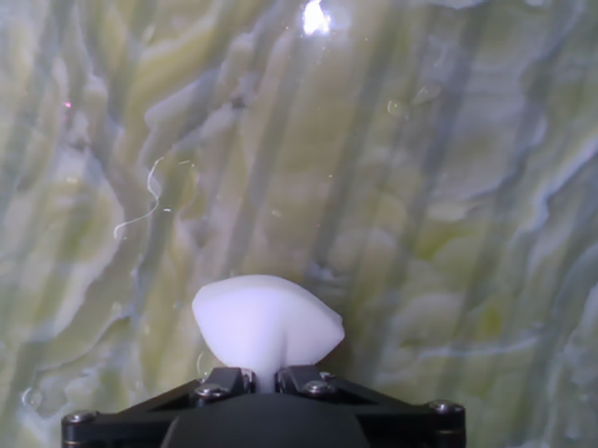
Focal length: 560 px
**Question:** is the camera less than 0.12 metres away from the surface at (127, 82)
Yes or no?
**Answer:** no

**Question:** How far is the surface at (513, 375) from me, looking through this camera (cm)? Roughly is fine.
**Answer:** 29 centimetres

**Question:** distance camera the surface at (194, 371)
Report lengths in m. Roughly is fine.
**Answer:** 0.28 metres

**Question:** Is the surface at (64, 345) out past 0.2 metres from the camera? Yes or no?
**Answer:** yes

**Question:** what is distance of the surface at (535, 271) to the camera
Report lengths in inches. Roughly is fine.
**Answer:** 11 inches

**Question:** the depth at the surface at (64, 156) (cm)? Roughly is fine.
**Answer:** 28 centimetres

